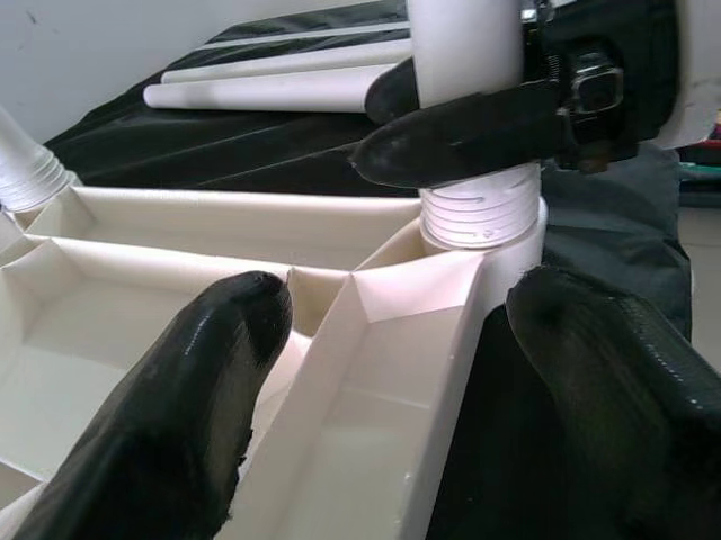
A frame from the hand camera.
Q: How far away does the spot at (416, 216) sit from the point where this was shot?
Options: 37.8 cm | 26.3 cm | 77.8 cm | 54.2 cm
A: 26.3 cm
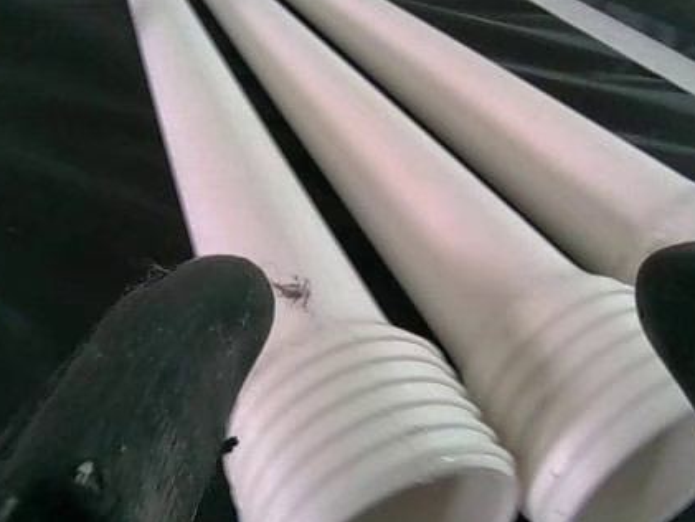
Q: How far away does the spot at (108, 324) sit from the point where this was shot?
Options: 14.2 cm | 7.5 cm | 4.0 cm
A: 7.5 cm
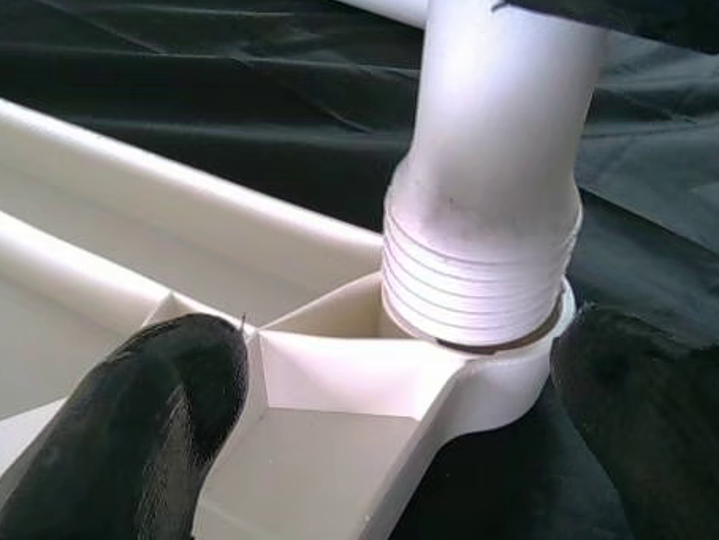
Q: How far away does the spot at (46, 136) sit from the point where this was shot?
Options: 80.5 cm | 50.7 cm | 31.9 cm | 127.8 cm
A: 31.9 cm
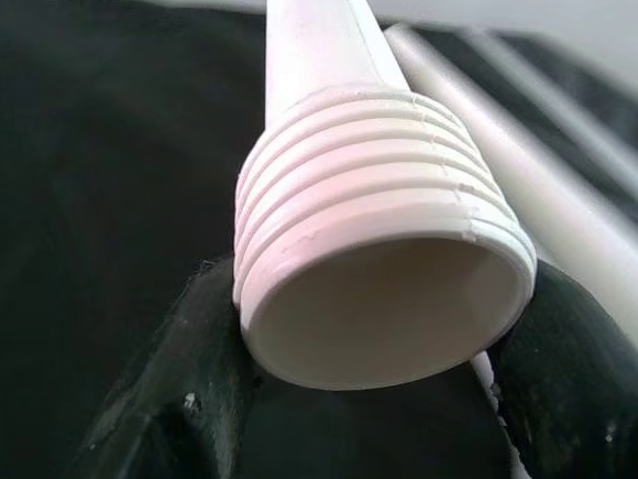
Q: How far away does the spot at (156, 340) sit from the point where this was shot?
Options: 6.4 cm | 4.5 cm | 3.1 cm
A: 6.4 cm
